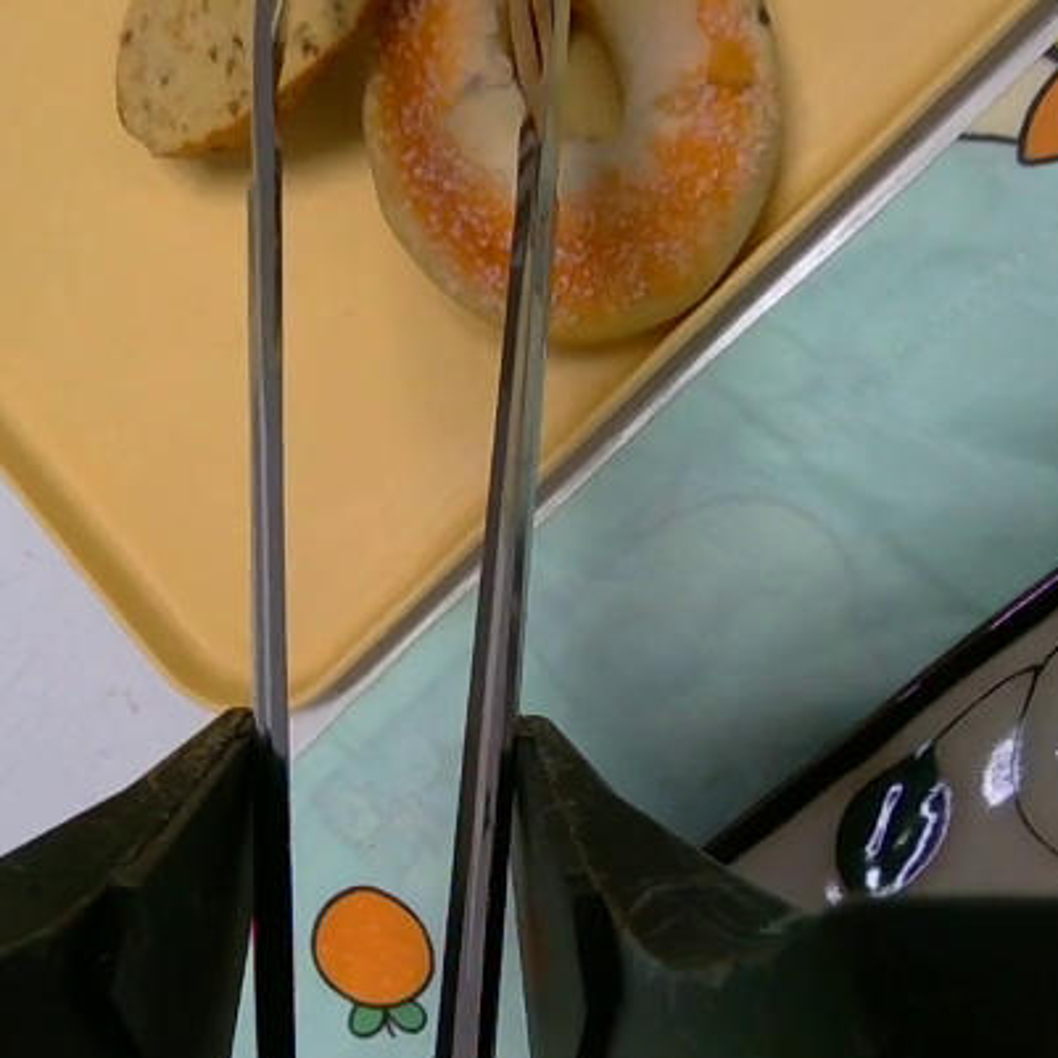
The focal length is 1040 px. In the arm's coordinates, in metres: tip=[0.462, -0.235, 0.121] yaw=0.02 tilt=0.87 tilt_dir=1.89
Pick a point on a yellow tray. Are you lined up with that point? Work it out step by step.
Yellow tray: at (54, 270)
Where the gripper would land, going straight down: (548, 663)
Offset right in the picture ≈ -0.138 m
Offset up in the picture ≈ 0.104 m
Picture right, in the arm's axes = (cos(yaw), sin(yaw)) = (cos(0.02), sin(0.02)) = (1.000, 0.020)
Picture up, in the arm's axes = (-sin(yaw), cos(yaw)) = (-0.020, 1.000)
Move = offset right × picture right + offset up × picture up = -0.138 × (1.000, 0.020) + 0.104 × (-0.020, 1.000) = (-0.140, 0.101) m
Goal = tip + move = (0.462, -0.235) + (-0.140, 0.101) = (0.322, -0.134) m
Length of the move = √((-0.140)² + 0.101²) = 0.173 m
Lined up (within 0.02 m)? 0.173 ≥ 0.02, so no
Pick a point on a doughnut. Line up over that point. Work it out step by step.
Doughnut: at (668, 164)
Where the gripper would land, going straight down: (548, 663)
Offset right in the picture ≈ 0.031 m
Offset up in the picture ≈ 0.100 m
Picture right, in the arm's axes = (cos(yaw), sin(yaw)) = (cos(0.02), sin(0.02)) = (1.000, 0.020)
Picture up, in the arm's axes = (-sin(yaw), cos(yaw)) = (-0.020, 1.000)
Move = offset right × picture right + offset up × picture up = 0.031 × (1.000, 0.020) + 0.100 × (-0.020, 1.000) = (0.029, 0.101) m
Goal = tip + move = (0.462, -0.235) + (0.029, 0.101) = (0.491, -0.134) m
Length of the move = √(0.029² + 0.101²) = 0.105 m
Lined up already (within 0.02 m)? 0.105 ≥ 0.02, so no
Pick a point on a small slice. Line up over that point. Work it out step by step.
Small slice: at (183, 64)
Where the gripper would land, going straight down: (548, 663)
Offset right in the picture ≈ -0.079 m
Offset up in the picture ≈ 0.138 m
Picture right, in the arm's axes = (cos(yaw), sin(yaw)) = (cos(0.02), sin(0.02)) = (1.000, 0.020)
Picture up, in the arm's axes = (-sin(yaw), cos(yaw)) = (-0.020, 1.000)
Move = offset right × picture right + offset up × picture up = -0.079 × (1.000, 0.020) + 0.138 × (-0.020, 1.000) = (-0.082, 0.136) m
Goal = tip + move = (0.462, -0.235) + (-0.082, 0.136) = (0.380, -0.099) m
Length of the move = √((-0.082)² + 0.136²) = 0.159 m
Lined up already (within 0.02 m)? 0.159 ≥ 0.02, so no
